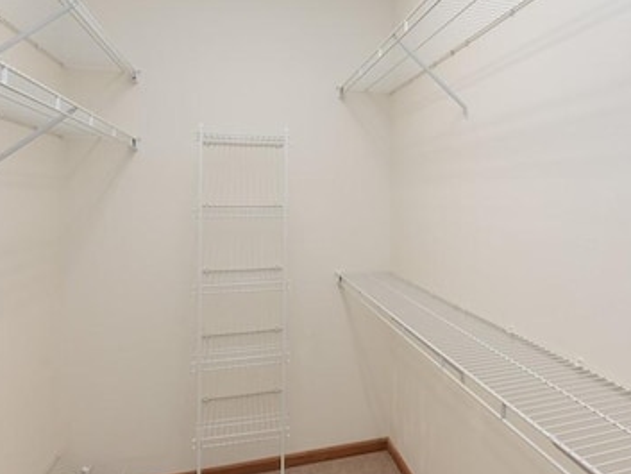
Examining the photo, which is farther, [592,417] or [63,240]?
[63,240]

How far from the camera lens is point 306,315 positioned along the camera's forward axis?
2.45 meters

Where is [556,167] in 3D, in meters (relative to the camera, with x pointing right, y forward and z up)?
(0.68, 1.10, 0.20)

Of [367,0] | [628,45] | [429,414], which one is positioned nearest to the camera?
[628,45]

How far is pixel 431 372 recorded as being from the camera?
1.92 metres

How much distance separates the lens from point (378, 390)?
2.48 metres

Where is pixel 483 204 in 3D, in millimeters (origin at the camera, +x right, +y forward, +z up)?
(626, 1484, 121)

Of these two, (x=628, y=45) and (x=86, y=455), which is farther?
(x=86, y=455)

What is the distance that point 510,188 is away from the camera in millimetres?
1314

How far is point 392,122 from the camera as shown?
241cm

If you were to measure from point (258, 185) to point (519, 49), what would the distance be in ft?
4.93

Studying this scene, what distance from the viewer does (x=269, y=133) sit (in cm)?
235

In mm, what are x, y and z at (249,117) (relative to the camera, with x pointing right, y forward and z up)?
(-320, 2334, 647)

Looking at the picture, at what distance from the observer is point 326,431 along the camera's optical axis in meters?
2.50

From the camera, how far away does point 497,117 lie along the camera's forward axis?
4.49ft

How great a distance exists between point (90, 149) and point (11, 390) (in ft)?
3.50

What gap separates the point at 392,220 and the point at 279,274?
694 millimetres

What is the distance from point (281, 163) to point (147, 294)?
3.05 ft

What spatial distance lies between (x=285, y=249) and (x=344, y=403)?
952 mm

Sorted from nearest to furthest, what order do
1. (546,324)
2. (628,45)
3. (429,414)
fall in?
(628,45)
(546,324)
(429,414)

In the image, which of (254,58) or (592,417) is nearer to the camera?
(592,417)

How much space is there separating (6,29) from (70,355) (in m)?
1.44

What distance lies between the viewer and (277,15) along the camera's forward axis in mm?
2302
